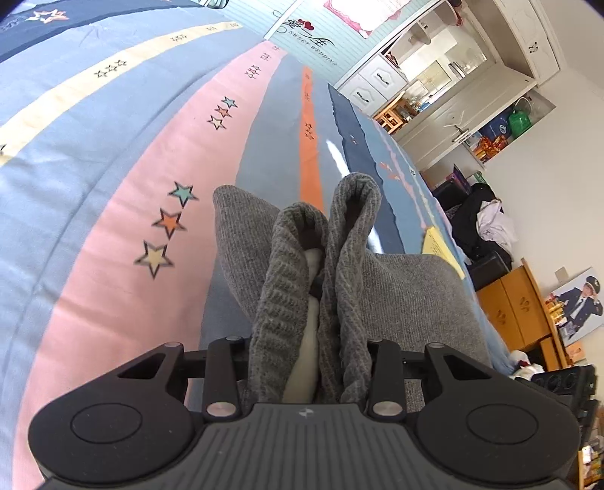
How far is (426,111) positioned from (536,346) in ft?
9.443

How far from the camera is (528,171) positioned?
181.3 centimetres

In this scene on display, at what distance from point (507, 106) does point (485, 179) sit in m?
0.822

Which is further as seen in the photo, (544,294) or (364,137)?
(544,294)

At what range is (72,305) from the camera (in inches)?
6.13

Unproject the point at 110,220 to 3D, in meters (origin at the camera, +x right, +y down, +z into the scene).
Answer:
(-0.179, -0.037, 0.211)

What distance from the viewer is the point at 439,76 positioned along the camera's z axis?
159.83 inches

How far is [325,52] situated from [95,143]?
85.56 inches

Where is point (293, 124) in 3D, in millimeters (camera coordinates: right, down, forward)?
(-29, -315, 598)

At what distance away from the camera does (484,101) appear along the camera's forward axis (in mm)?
2092

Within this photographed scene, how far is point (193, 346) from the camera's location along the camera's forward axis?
212 mm

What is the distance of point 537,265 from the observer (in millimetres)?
1602

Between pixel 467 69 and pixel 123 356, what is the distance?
540.5 centimetres

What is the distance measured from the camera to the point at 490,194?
1.769 m

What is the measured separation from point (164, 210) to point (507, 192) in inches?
103.21

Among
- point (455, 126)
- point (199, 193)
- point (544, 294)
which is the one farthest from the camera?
point (455, 126)

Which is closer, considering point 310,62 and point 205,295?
point 205,295

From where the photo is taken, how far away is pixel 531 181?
5.817 ft

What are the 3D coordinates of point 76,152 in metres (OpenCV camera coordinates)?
(-0.244, -0.115, 0.207)

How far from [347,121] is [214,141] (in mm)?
758

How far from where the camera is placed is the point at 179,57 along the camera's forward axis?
1.448 ft

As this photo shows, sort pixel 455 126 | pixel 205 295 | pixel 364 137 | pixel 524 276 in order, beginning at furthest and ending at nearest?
pixel 455 126 > pixel 524 276 > pixel 364 137 > pixel 205 295

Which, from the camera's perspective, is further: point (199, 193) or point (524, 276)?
point (524, 276)
